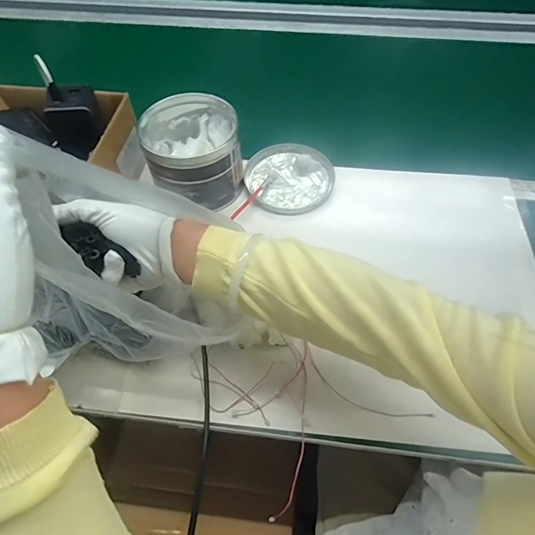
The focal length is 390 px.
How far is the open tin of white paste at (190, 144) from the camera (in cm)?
53.5
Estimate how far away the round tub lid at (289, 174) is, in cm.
58.5
